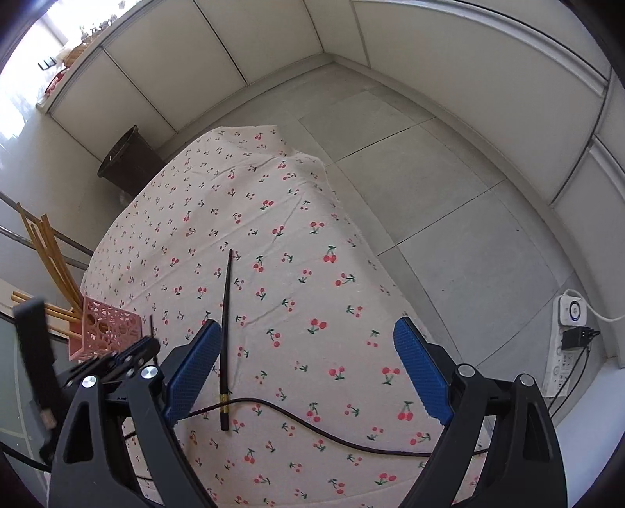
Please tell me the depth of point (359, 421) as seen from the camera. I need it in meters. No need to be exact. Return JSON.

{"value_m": 0.16}

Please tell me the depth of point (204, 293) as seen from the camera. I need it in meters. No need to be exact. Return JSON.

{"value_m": 0.26}

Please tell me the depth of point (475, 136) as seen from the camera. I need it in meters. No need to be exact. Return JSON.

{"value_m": 0.45}

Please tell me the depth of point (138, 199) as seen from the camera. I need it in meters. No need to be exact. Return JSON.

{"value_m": 0.41}

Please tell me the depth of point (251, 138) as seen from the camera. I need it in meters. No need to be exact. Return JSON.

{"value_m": 0.39}

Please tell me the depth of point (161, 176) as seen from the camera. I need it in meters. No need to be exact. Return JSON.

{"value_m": 0.41}

